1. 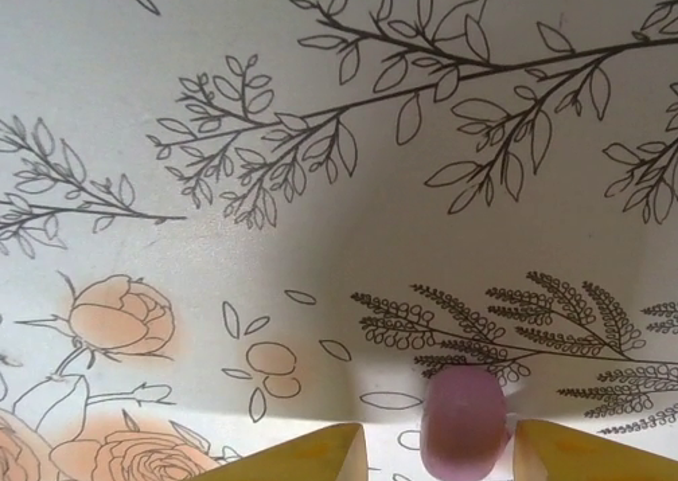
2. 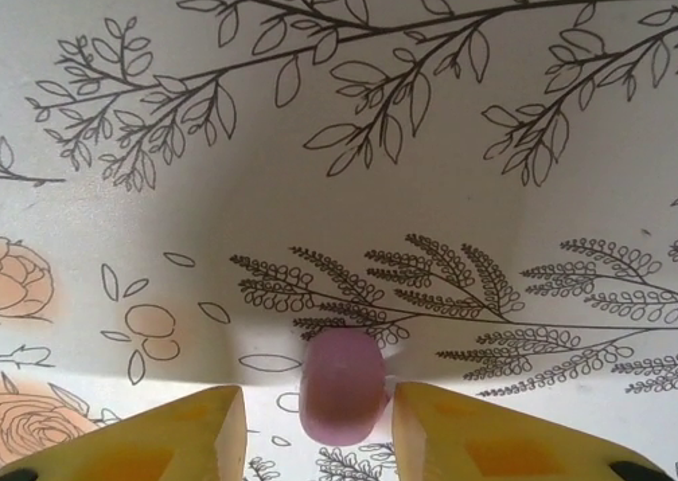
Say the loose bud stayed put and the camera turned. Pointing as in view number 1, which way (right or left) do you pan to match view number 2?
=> Right
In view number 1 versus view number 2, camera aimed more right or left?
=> Left
